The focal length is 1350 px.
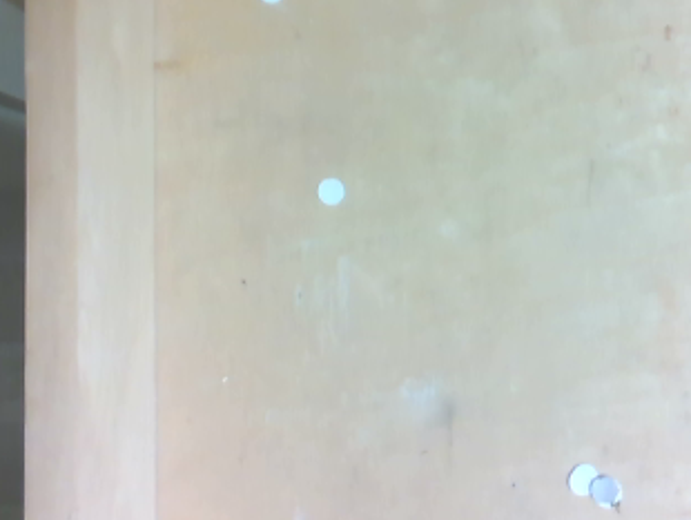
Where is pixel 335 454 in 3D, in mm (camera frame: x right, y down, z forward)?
(-3, 56, 399)

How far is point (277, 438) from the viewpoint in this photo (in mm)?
399

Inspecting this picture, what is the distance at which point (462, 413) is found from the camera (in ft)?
1.300

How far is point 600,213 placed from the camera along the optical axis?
1.285 feet

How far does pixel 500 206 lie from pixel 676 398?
0.247ft

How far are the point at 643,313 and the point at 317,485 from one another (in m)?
0.107

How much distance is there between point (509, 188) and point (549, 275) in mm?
28

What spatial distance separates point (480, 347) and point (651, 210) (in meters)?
0.064

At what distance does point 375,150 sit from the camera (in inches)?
15.52

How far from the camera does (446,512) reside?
0.398 metres

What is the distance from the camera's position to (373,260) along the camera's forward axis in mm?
396

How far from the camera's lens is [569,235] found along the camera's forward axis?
1.288ft

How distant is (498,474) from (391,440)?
1.28 inches

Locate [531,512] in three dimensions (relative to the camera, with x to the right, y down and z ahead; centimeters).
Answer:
(5.4, 7.3, 39.6)

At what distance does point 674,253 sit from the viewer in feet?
1.283

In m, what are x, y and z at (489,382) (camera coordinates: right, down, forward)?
(0.042, 0.036, 0.395)

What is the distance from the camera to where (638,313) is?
15.45 inches

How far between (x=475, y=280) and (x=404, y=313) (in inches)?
0.91
